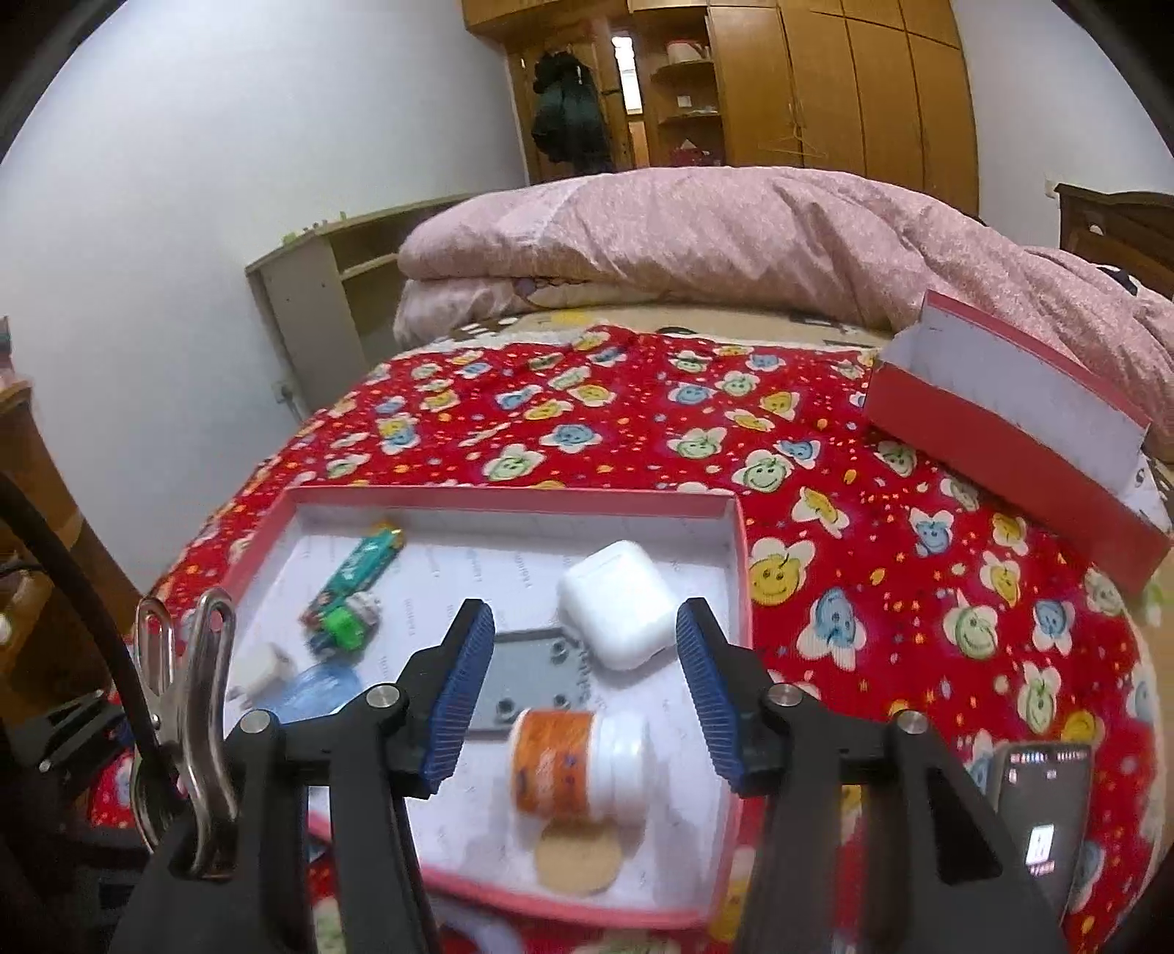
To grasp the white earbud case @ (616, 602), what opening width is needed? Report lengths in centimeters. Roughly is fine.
4 centimeters.
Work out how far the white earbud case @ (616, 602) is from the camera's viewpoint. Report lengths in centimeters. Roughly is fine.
18 centimeters.
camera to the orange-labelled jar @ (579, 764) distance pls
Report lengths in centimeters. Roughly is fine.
12 centimeters.
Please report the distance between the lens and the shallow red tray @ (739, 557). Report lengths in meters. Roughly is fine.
0.18 meters.
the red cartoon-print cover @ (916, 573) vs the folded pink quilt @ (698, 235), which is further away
The folded pink quilt.
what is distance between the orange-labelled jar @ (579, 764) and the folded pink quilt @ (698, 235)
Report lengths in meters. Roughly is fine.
0.64 meters.
